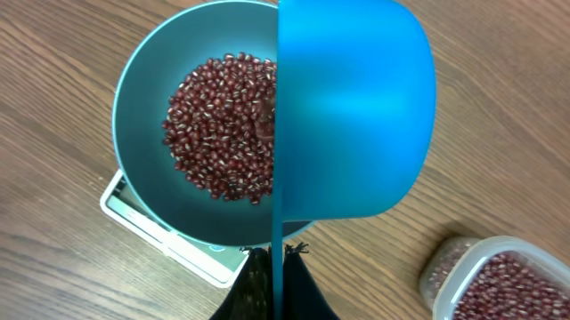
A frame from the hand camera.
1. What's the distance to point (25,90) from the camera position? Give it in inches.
10.9
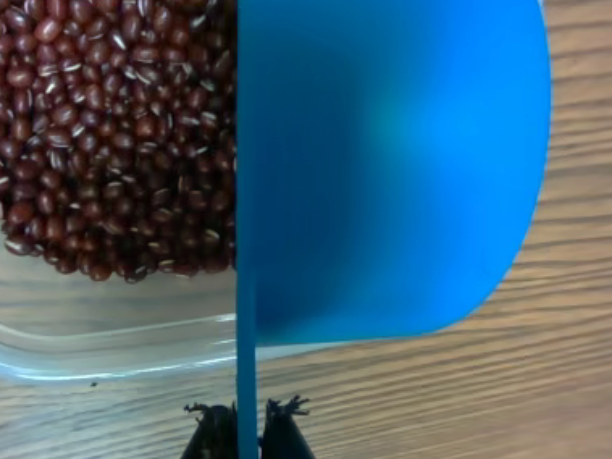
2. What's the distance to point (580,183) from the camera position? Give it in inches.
9.3
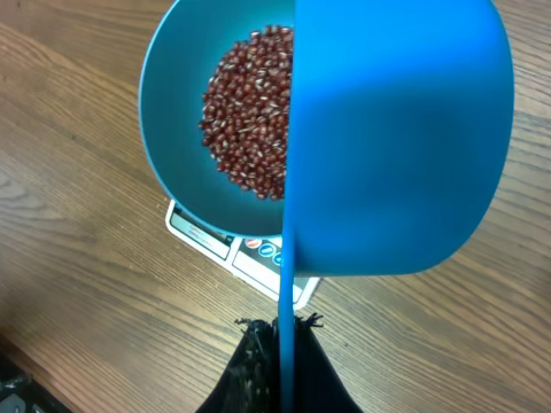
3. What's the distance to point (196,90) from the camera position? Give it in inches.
11.0
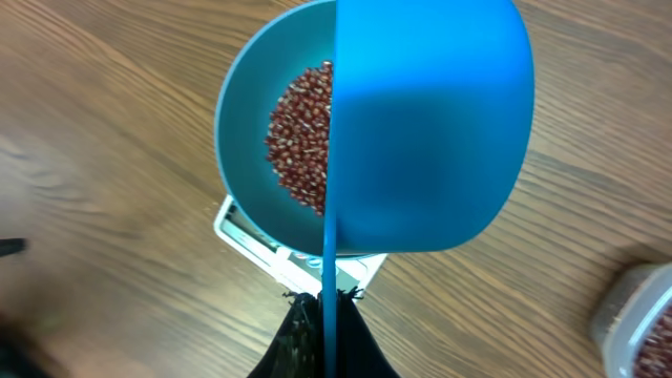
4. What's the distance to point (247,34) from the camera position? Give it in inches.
13.3
